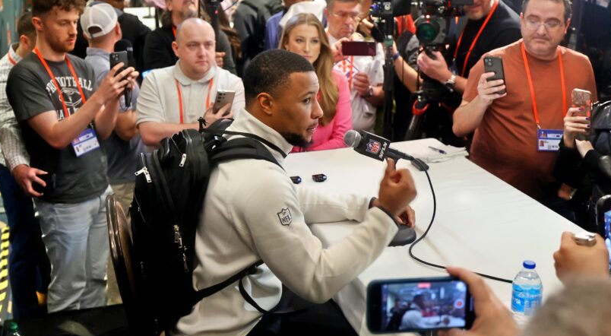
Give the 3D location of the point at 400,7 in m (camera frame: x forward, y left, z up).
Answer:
(4.17, -0.52, 0.88)

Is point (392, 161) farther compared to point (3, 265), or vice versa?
point (3, 265)

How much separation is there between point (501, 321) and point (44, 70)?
2495 millimetres

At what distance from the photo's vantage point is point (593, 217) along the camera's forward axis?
3.14 meters

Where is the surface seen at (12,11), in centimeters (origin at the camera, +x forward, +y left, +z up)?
(733, 281, 150)

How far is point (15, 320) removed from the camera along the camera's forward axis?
3.35 m

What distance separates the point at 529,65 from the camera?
11.5 feet

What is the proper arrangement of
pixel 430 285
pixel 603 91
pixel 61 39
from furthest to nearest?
pixel 603 91, pixel 61 39, pixel 430 285

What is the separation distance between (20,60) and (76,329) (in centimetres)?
118

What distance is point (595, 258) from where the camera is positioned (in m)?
1.73

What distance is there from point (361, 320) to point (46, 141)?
1722mm

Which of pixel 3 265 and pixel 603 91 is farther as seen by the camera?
pixel 603 91

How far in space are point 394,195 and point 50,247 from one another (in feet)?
6.28

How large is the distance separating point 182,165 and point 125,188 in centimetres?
239

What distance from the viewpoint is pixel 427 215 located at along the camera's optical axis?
9.14 feet

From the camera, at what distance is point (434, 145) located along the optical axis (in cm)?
367

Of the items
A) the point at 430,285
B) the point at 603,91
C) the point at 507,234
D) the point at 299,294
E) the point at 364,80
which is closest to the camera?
the point at 430,285

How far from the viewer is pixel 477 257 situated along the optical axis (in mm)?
2401

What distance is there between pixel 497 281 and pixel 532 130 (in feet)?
4.70

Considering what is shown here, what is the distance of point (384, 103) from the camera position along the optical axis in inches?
160

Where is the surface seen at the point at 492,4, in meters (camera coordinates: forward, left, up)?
(4.25, -1.05, 0.92)

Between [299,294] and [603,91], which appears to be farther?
[603,91]

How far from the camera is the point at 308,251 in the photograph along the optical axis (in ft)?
6.87
